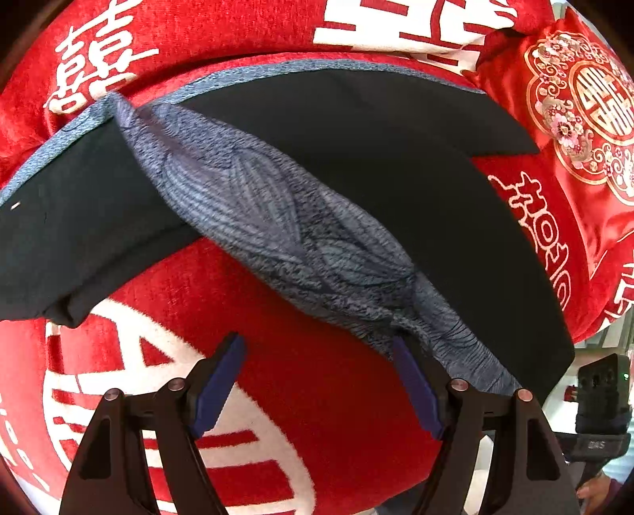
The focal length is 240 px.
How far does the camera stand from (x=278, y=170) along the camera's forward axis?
0.127 metres

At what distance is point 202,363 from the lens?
0.087m

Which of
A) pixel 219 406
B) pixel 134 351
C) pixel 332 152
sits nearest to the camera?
pixel 219 406

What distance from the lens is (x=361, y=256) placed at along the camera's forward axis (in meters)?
0.124

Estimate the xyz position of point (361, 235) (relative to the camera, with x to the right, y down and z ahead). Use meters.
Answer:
(0.022, -0.017, 0.124)

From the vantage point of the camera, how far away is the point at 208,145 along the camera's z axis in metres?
0.128

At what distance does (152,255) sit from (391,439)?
0.185 meters

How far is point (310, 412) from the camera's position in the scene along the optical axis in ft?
0.381

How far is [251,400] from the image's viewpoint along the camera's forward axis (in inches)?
4.47

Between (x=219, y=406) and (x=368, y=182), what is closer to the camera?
(x=219, y=406)

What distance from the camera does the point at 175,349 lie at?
11.4cm

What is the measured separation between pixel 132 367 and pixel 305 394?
0.105m

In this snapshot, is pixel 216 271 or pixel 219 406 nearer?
pixel 219 406

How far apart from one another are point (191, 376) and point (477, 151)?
0.920 feet

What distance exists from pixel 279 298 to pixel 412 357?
7.3 cm

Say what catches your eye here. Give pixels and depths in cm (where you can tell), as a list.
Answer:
- cushion (587,119)
- blanket (301,388): 11.9 cm
- grey leaf-print waistband (310,227): 12.3 cm

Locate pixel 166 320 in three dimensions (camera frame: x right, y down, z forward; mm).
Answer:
(-86, 29, 117)

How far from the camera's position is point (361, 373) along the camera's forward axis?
0.406 feet
